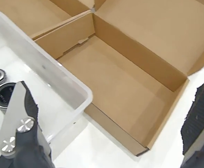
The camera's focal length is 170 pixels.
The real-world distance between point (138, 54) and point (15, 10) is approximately thirty-nine centimetres.
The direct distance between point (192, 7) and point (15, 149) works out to forty-seven centimetres.
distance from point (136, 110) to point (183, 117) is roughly twelve centimetres
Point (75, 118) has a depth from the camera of twenty-eight centimetres.
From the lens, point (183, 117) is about forty centimetres away.
